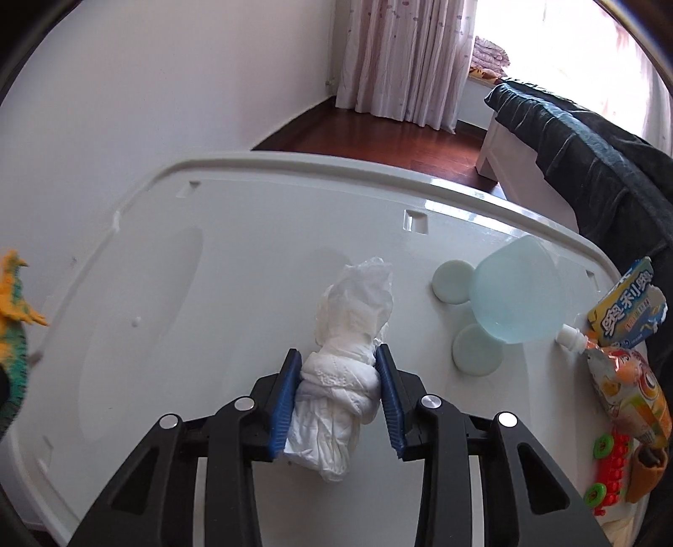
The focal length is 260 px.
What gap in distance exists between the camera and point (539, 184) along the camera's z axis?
0.502 m

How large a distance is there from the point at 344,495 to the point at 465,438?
2.83 inches

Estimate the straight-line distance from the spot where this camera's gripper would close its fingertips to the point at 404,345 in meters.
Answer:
0.039

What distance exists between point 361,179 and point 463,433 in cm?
23.1

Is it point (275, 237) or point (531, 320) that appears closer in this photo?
point (531, 320)

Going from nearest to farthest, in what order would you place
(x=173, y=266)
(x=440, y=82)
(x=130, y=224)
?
(x=173, y=266) < (x=130, y=224) < (x=440, y=82)

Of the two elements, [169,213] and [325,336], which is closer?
[325,336]

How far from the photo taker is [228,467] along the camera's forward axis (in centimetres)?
4.9

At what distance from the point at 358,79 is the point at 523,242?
69.29 inches

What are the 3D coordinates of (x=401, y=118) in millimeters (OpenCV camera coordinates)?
(409, -1128, 1371)

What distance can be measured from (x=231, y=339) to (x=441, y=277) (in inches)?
5.40

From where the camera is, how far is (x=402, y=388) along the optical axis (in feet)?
0.283

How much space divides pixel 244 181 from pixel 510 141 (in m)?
0.967

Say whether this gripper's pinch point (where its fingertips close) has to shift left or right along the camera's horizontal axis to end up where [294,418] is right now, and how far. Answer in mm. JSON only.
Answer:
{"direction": "left", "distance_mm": 19}

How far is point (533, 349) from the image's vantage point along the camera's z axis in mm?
142

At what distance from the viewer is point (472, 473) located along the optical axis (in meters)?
0.097

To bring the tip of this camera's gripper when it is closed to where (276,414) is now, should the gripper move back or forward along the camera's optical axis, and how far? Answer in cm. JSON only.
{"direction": "back", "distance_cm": 5.5}

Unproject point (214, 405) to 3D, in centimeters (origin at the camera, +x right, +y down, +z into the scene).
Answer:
(-6.5, 5.9, 11.5)

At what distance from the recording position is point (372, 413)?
0.094 m

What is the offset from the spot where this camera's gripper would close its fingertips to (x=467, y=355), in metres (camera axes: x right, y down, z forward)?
(0.075, 0.001, 0.007)

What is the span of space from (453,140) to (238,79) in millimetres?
1320

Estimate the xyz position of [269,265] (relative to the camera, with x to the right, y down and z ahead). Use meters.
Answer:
(-0.047, -0.018, 0.169)

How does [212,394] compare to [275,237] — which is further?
[275,237]

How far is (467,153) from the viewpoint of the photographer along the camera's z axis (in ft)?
4.027

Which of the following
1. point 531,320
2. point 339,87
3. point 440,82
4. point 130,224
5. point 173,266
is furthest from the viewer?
point 339,87

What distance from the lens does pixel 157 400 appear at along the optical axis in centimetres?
11.0

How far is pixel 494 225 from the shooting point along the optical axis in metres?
0.213
